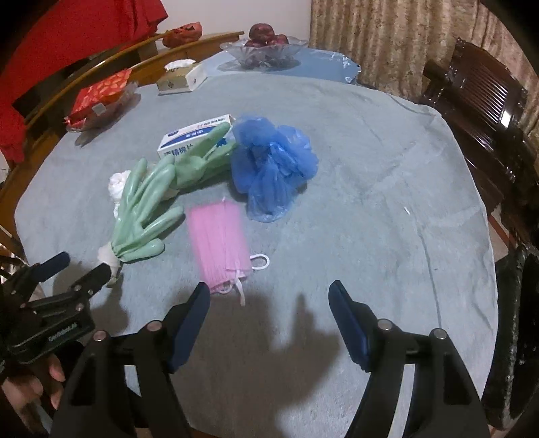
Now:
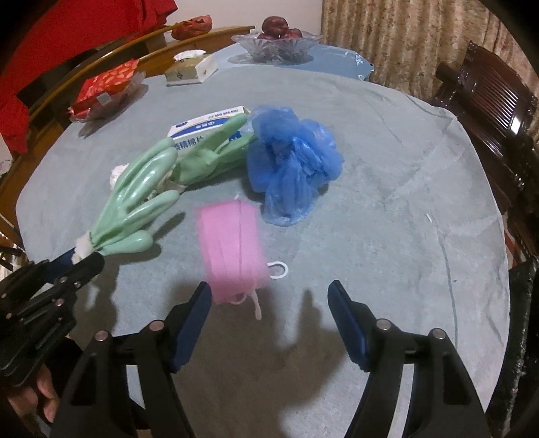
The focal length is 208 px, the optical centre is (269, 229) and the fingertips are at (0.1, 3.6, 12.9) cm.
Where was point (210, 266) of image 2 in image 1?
[200, 261]
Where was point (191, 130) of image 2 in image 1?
[182, 138]
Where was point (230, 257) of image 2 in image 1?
[218, 252]
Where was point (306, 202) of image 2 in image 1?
[285, 200]
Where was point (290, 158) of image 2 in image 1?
[268, 161]
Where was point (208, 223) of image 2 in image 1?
[197, 223]
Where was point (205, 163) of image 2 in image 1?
[195, 169]
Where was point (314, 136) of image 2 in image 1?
[288, 141]
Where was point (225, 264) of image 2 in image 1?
[213, 259]
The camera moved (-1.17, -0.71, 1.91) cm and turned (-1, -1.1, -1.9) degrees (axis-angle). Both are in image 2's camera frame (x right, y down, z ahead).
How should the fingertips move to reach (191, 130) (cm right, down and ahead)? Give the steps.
In image 1: (182, 138)
Lens distortion: too large to triangulate
Depth by eye ≈ 21.5 cm
Right of the camera ≈ -9.3 cm
Down from the camera ≈ -11.9 cm
From the fingertips = (right, down, depth) - fingertips = (-9.3, -11.9, 21.5) - (0.1, 3.6, 12.9) = (-9.4, -15.5, 8.6) cm
If I closed now, would that point be between the fingertips? no
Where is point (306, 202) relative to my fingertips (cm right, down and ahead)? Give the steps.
In image 1: (285, 200)
Lens distortion: small
Corrected for the turn = (285, 200) rotated by (1, 1.1, 1.9) degrees = (290, 197)
Parallax in x = 290 - 306 = -16 px
Pixels from centre = 290 - 269 = 21 px
Depth = (focal length × move right - pixels from centre × move ahead) / parallax = (208 × (-1.17) - 21 × 1.91) / (-16) = (-243.36 - 40.11) / (-16) = -283.47 / (-16) = 17.7 cm
Right of the camera = (x - centre x) × depth / focal length = (306 - 269) × 17.7 / 208 = 3.1 cm
Down from the camera = (y - centre y) × depth / focal length = (202 - 229) × 17.7 / 208 = -2.3 cm
From the fingertips = (right, down, depth) - fingertips = (3.1, -2.3, 17.7) - (0.1, 3.6, 12.9) = (3.0, -5.9, 4.8) cm
If I closed now, would that point be between the fingertips? no
